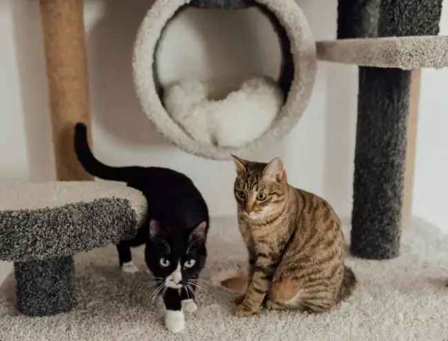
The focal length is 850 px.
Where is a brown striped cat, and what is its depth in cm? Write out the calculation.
Location: (287, 244)
Endpoints: (254, 162), (313, 312)
Span in pixels = sqrt((313 - 254)^2 + (312 - 162)^2) = 161 px
Real span ≈ 30.9 cm
Distance from the camera = focal length * real span / span in pixels = 850 * 30.9 / 161 = 163.1 cm
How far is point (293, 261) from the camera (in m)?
1.617
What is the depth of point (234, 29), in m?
2.035
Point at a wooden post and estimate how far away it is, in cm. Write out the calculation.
Location: (411, 147)
Endpoints: (405, 225), (416, 69)
Span in pixels = sqrt((416 - 405)^2 + (225 - 69)^2) = 156 px
Real span ≈ 37.9 cm
Distance from the camera = focal length * real span / span in pixels = 850 * 37.9 / 156 = 206.5 cm
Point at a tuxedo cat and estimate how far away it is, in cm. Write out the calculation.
Location: (160, 228)
Endpoints: (80, 122), (196, 308)
Span in pixels = sqrt((196 - 80)^2 + (308 - 122)^2) = 219 px
Real span ≈ 41.8 cm
Distance from the camera = focal length * real span / span in pixels = 850 * 41.8 / 219 = 162.2 cm
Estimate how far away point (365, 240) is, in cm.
186.7
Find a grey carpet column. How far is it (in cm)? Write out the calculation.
Location: (45, 286)
Endpoints: (17, 297), (74, 275)
Span in pixels = sqrt((74 - 17)^2 + (297 - 275)^2) = 61 px
Real span ≈ 11.7 cm
Distance from the camera = focal length * real span / span in pixels = 850 * 11.7 / 61 = 163.0 cm
